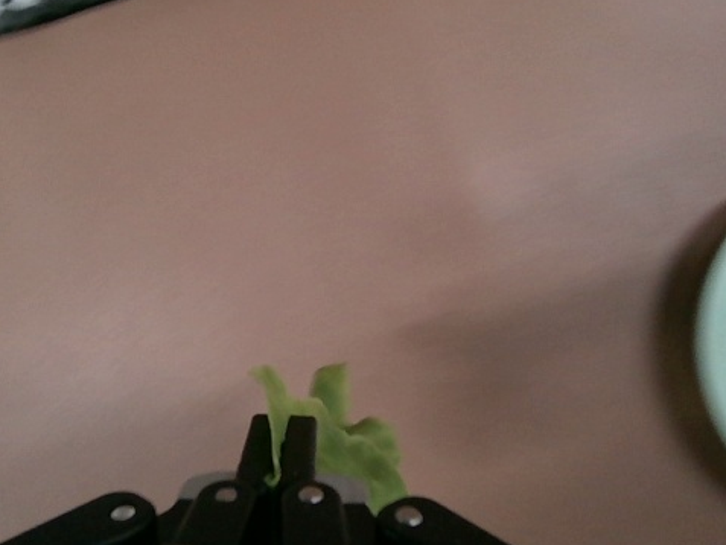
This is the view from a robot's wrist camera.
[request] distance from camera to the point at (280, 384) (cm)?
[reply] Along the camera's viewing axis, the point at (280, 384) is 18.5cm out.
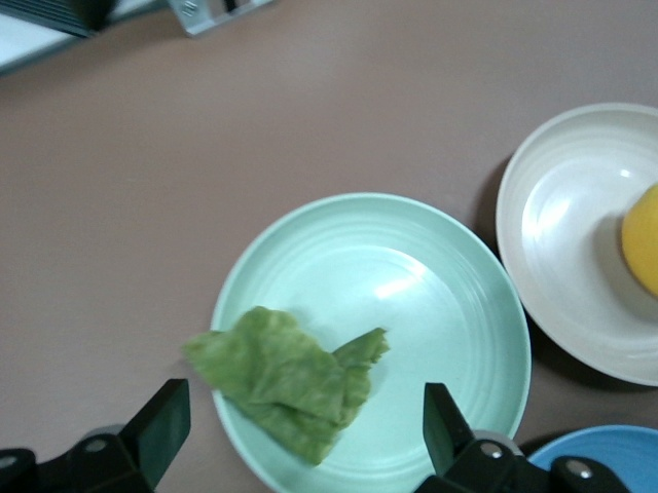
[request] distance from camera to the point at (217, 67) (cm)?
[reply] Along the camera's viewing axis, the point at (217, 67) is 31.7cm out.
